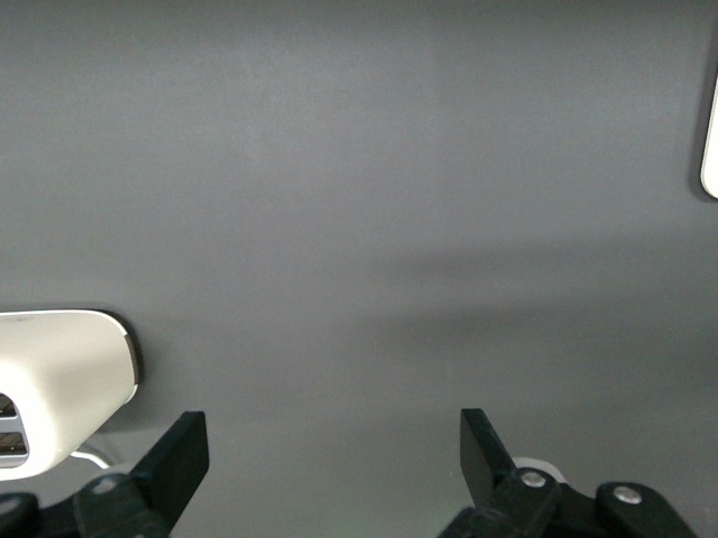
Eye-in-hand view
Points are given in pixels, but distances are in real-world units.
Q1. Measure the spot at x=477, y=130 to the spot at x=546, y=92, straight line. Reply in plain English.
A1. Straight line: 0.085 m.

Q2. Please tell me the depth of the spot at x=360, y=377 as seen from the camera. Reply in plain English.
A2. 0.570 m, roughly.

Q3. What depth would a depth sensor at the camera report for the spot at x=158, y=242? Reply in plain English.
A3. It's roughly 0.530 m from the lens.

